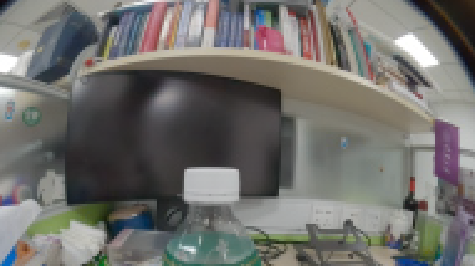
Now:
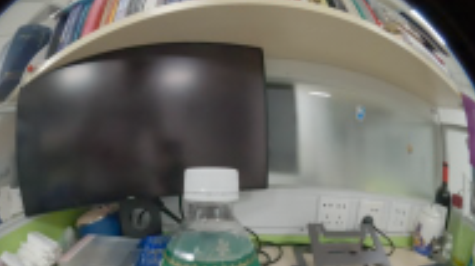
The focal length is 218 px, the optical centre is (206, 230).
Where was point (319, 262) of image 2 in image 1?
[318, 247]
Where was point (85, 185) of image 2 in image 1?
[137, 181]
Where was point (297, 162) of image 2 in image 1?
[295, 178]
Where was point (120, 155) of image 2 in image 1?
[172, 160]
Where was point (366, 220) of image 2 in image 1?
[348, 222]
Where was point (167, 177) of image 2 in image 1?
hidden
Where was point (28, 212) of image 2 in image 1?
[70, 200]
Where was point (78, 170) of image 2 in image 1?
[132, 167]
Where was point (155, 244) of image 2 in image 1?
hidden
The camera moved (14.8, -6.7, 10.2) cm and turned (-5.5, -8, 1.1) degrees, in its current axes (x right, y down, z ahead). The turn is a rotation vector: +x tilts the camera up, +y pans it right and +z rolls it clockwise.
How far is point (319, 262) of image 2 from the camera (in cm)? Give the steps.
Match in image 1: (318, 247)
Lens distortion: too large to triangulate
Depth ~ 35.7 cm
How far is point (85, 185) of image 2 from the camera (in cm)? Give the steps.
Match in image 1: (137, 181)
Lens distortion: too large to triangulate
Depth ~ 38.6 cm
